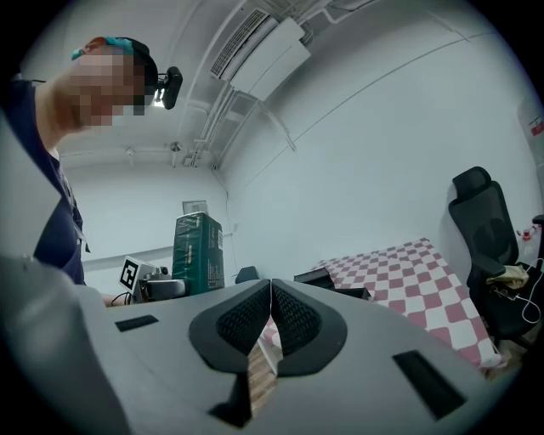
Operator: How far from the camera would you say the surface at (184, 207) is? (Unit: m) Just the number.
Robot: 2.08
Operator: Please determine how far apart the surface at (214, 177) and the surface at (287, 271) are. (Unit: m) Just the number.
Robot: 2.41
Operator: Please compute the straight-line distance between the surface at (184, 207) and the surface at (316, 216). (Unit: m) Just the number.
Robot: 2.23
Operator: The surface at (214, 177) and the surface at (155, 210): which one is nearer to the camera?
Robot: surface at (155, 210)
